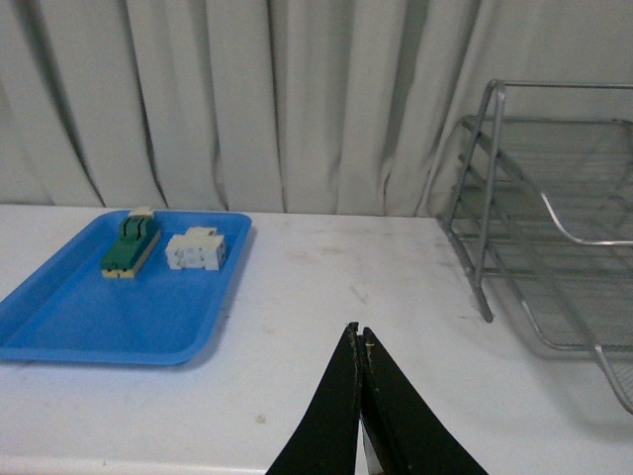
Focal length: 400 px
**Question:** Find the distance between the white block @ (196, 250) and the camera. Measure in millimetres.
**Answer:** 556mm

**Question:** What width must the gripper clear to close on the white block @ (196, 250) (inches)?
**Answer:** 3.3in

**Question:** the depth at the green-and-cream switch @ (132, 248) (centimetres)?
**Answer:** 57.2cm

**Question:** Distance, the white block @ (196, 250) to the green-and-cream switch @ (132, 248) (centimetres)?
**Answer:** 10.1cm

